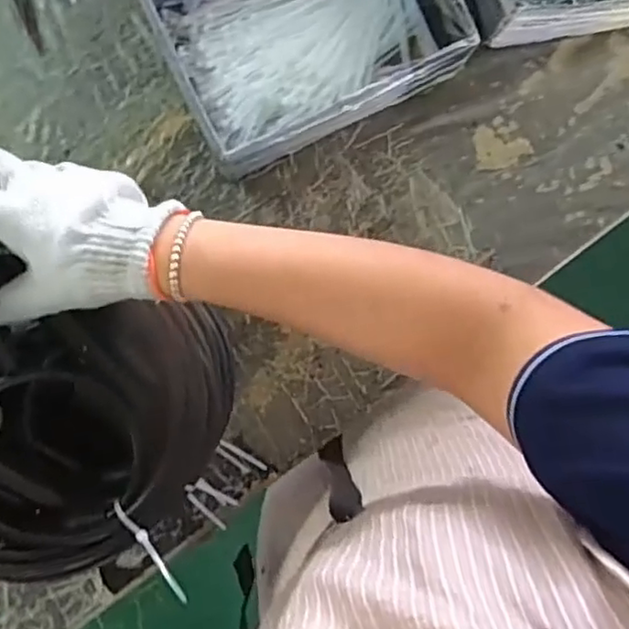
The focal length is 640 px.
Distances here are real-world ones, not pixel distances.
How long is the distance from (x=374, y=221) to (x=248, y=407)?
8.44 inches

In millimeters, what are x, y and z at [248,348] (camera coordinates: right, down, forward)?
(-64, 31, 614)

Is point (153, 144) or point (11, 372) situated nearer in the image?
point (11, 372)

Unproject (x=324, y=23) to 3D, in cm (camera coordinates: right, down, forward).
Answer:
(0.9, -27.2, 58.4)

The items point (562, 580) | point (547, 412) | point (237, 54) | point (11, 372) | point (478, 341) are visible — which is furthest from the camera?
point (237, 54)

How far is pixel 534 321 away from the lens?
1.068 feet

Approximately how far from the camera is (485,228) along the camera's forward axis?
0.628 m

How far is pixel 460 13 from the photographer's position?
21.95 inches

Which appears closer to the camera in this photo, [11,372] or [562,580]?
[562,580]

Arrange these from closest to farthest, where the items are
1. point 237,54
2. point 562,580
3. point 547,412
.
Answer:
point 562,580, point 547,412, point 237,54

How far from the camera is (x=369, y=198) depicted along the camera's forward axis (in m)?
0.619

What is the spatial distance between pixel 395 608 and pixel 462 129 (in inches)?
19.30

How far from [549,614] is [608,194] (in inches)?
19.85

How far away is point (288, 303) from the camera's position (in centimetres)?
36.8

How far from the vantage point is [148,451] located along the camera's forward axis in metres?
0.457

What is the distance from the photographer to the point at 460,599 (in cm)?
24.7

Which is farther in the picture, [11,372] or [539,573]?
[11,372]

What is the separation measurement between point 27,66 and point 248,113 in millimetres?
220

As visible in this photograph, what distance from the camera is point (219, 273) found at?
365 mm

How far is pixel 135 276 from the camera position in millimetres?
365

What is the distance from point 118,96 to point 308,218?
21.6cm

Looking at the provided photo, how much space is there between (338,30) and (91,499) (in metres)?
0.459

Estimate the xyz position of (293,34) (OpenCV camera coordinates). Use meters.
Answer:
(-0.020, -0.261, 0.582)
